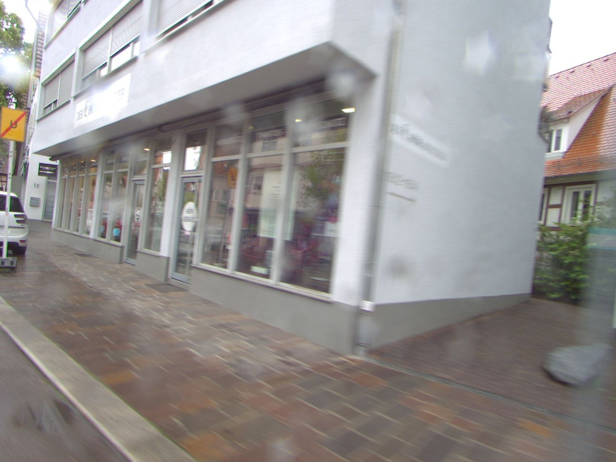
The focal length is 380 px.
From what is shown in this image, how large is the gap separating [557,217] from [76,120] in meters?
16.6

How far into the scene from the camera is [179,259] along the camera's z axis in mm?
8326

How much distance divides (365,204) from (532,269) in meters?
8.51

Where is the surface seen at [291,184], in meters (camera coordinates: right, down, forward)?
(-0.26, -0.69, 5.87)

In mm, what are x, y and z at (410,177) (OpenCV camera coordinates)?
(1479, -746, 5569)

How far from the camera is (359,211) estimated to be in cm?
481

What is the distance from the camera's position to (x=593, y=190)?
13647mm

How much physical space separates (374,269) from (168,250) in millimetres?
5249

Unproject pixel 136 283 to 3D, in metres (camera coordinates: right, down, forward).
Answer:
(-3.57, 1.06, 7.79)

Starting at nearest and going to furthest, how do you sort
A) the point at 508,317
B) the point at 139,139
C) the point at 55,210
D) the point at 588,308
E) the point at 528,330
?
1. the point at 528,330
2. the point at 508,317
3. the point at 139,139
4. the point at 588,308
5. the point at 55,210

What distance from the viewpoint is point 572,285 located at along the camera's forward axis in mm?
11781

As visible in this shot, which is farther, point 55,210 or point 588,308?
point 55,210

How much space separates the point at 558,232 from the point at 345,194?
1075 centimetres

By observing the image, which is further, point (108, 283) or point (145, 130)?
point (145, 130)

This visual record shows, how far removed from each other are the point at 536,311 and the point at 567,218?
6613 millimetres

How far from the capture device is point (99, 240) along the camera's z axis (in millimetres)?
11259

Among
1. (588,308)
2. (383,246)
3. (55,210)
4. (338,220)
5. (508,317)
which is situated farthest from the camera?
(55,210)

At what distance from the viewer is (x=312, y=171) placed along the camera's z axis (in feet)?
33.9

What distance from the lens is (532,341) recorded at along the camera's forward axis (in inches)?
255

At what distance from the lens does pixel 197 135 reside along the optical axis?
8.60m

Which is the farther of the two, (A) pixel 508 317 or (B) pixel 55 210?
(B) pixel 55 210

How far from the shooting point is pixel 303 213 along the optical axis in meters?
11.4

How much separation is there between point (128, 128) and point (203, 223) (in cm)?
339
